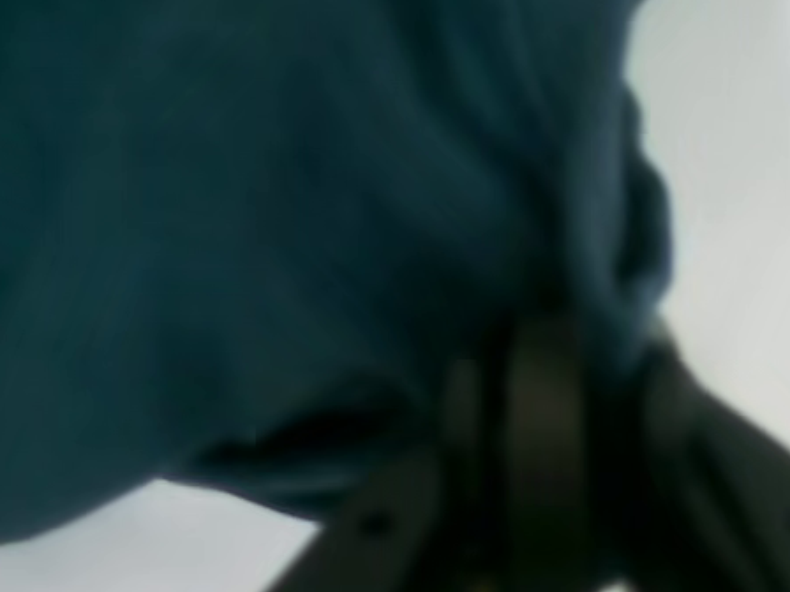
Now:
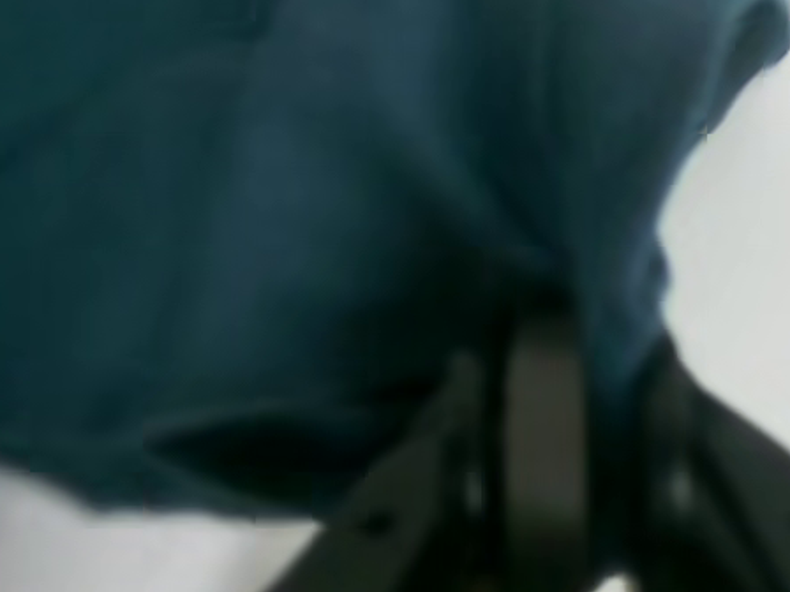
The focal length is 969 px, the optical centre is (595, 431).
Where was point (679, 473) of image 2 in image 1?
on the gripper
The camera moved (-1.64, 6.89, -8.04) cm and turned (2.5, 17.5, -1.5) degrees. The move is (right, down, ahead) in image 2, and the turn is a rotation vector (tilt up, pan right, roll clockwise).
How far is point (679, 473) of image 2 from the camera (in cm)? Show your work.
Match in image 1: it moves with the camera, so can't triangulate
Depth ≈ 9.2 cm
